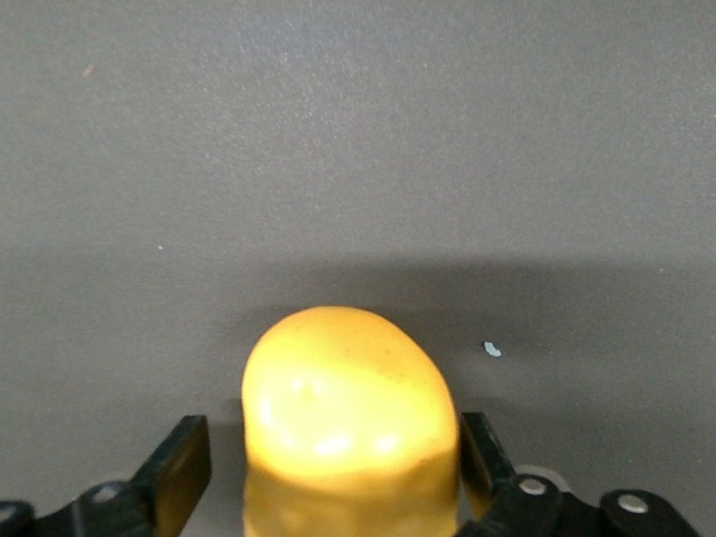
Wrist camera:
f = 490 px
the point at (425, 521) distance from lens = 12.4 cm.
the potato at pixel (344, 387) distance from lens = 12.4 cm.
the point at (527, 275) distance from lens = 16.4 cm.
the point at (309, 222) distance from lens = 16.6 cm.
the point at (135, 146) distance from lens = 16.6 cm.
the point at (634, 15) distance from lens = 15.1 cm.
